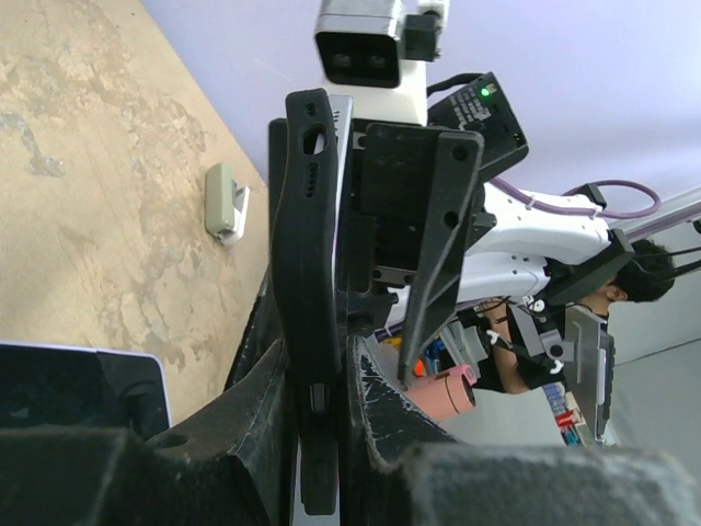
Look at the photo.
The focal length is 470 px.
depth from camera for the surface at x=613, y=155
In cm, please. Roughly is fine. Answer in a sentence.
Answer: From the viewpoint of this photo, the surface at x=613, y=155 is 74 centimetres away.
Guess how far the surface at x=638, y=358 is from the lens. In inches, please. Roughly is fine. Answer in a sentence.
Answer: Relative to the camera, the surface at x=638, y=358 sits at a depth of 126 inches.
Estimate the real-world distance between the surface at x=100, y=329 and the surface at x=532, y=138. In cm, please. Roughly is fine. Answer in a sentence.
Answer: The distance from the surface at x=100, y=329 to the surface at x=532, y=138 is 65 centimetres.
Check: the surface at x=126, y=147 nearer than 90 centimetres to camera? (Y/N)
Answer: Y
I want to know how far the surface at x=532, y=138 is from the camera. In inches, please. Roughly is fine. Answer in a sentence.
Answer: The camera is separated from the surface at x=532, y=138 by 29 inches.
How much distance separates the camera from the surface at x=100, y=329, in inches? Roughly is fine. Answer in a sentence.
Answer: From the lens, the surface at x=100, y=329 is about 14 inches away.
